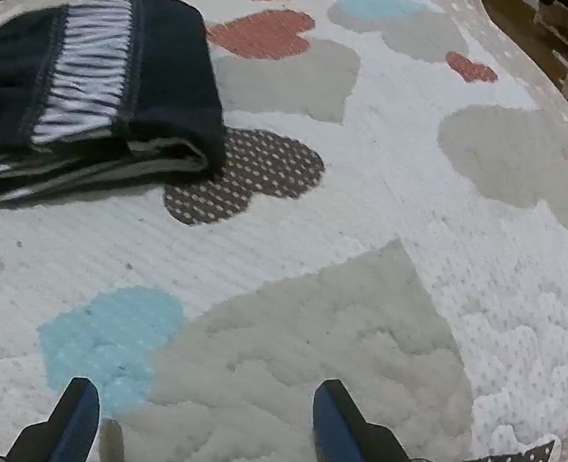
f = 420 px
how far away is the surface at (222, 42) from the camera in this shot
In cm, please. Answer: 30.3
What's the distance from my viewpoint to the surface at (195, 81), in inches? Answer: 8.3
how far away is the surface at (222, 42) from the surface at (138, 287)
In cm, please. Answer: 22.7
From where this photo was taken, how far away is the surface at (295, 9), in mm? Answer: 342
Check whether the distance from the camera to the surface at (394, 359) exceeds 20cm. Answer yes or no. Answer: no
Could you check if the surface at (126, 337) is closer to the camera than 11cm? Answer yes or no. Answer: no
